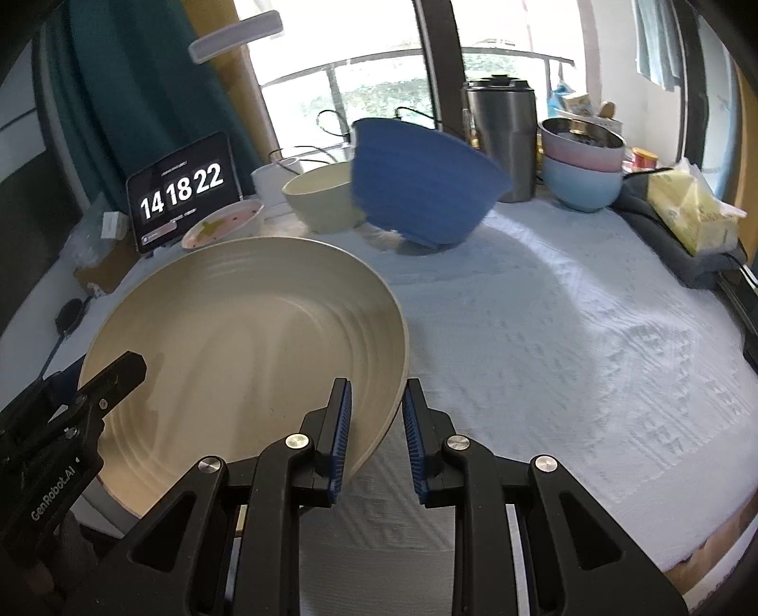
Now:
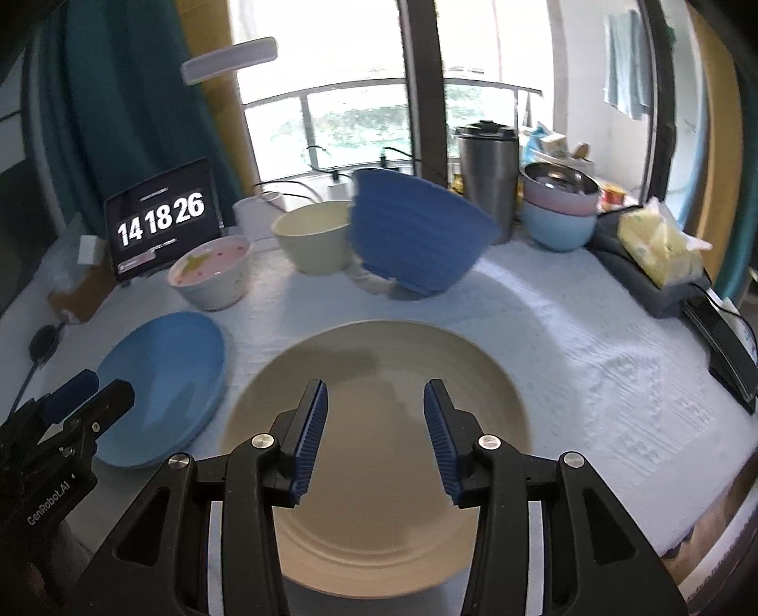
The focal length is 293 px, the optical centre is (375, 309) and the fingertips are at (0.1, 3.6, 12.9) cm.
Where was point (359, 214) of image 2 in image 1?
[358, 166]
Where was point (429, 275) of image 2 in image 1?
[435, 227]
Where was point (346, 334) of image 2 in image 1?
[348, 292]
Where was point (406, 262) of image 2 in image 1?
[409, 212]
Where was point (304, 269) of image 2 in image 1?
[316, 228]
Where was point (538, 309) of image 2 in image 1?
[556, 267]
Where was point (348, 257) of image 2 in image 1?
[357, 213]
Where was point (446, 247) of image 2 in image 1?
[453, 197]
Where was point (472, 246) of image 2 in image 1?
[482, 197]
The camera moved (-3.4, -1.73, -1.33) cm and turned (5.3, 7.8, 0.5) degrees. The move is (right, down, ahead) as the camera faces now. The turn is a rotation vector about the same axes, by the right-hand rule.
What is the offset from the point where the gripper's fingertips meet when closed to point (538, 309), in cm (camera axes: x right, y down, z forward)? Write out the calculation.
Match in image 1: (556, 267)
Lens distortion: too large to triangulate
Depth ≈ 26.6 cm
Right of the camera ≈ 16.7 cm
Down from the camera ≈ 0.0 cm
From the fingertips = (right, down, depth) − fingertips = (16.7, 0.0, 26.6) − (0.1, 3.6, 12.9) = (16.6, -3.6, 13.7) cm
Between the fingers? no
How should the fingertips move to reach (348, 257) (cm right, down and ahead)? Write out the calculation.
Match in image 1: (357, 213)
Lens distortion: small
Corrected for the turn = (357, 213) rotated by (-5.3, -7.8, -0.5) degrees = (317, 241)
Shift in x = 317 − 348 = -31 px
Pixels from centre = 317 − 375 = -58 px
Depth = (focal length × move right − pixels from centre × move ahead) / shift = (293 × (-3.4) − (-58) × (-1.33)) / (-31) = (-996.2 − 77.14) / (-31) = -1073.34 / (-31) = 34.6 cm
Right of the camera ≈ -3.1 cm
Down from the camera ≈ -6.3 cm
From the fingertips = (right, down, depth) − fingertips = (-3.1, -6.3, 34.6) − (0.1, 3.6, 12.9) = (-3.2, -9.9, 21.7) cm
Between the fingers? no
